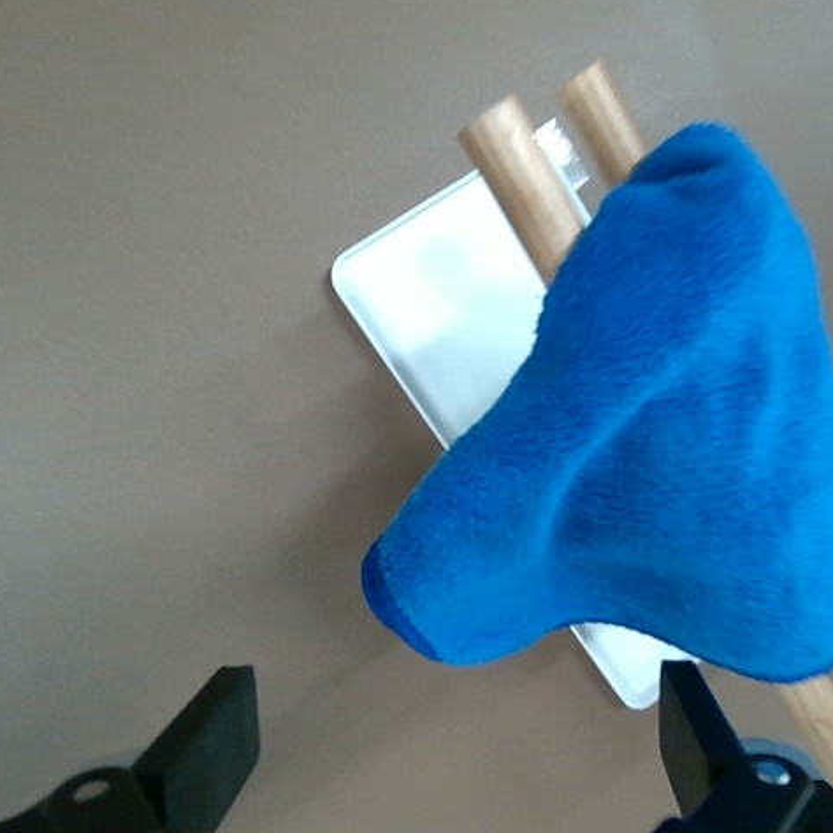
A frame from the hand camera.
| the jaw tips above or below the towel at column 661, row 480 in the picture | below |
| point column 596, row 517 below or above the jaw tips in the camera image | above |
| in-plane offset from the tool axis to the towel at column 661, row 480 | right 4.6 centimetres, then up 4.9 centimetres |
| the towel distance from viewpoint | 15.3 centimetres |
